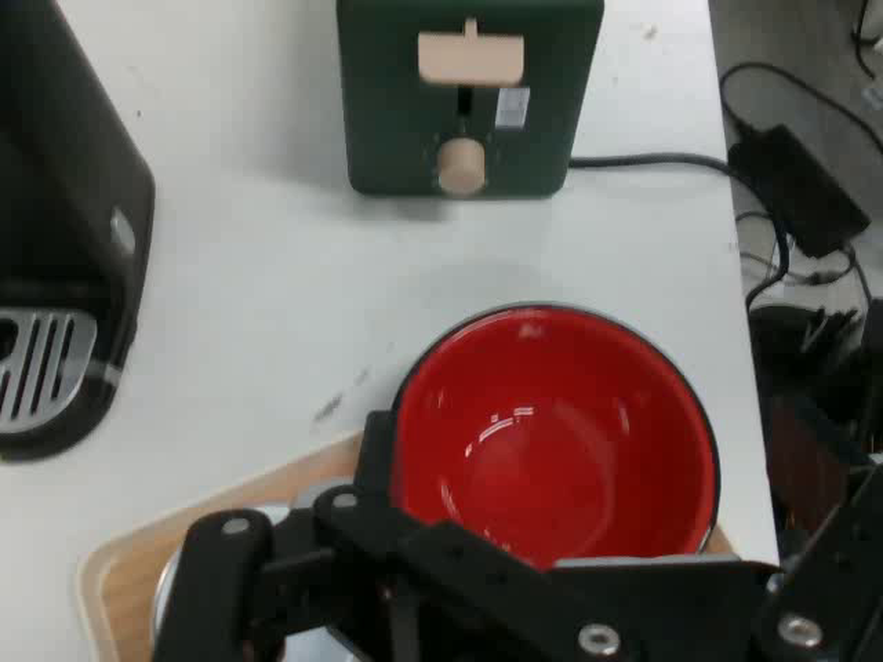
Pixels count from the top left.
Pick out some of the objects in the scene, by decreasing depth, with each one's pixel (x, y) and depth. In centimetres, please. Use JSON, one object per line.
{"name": "black power adapter", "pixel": [820, 215], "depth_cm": 116.5}
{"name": "green toaster", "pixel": [458, 98], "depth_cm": 44.5}
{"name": "wooden tray", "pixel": [117, 584], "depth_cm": 40.7}
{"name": "black coffee machine", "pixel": [77, 195], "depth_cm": 39.9}

